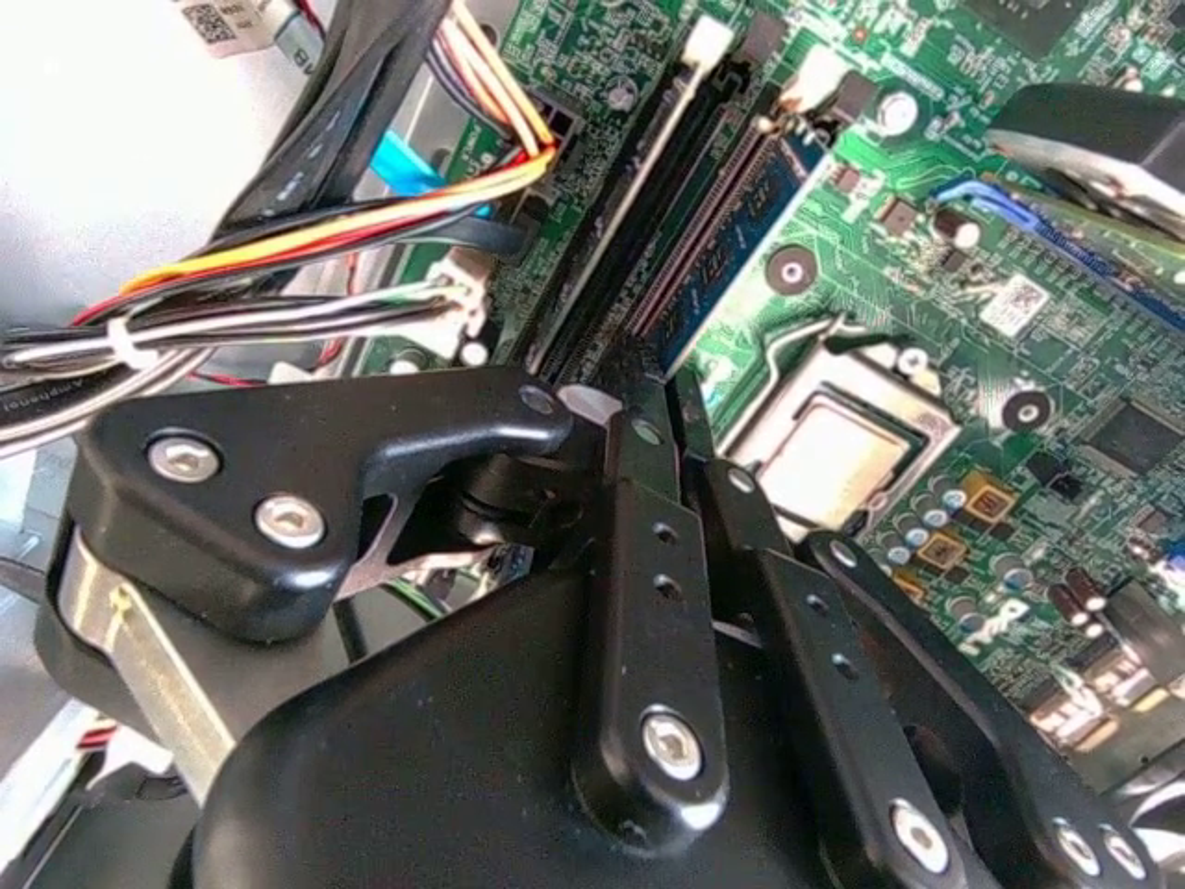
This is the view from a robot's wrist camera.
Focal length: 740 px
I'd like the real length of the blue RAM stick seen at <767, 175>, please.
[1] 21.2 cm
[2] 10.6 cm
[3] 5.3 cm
3

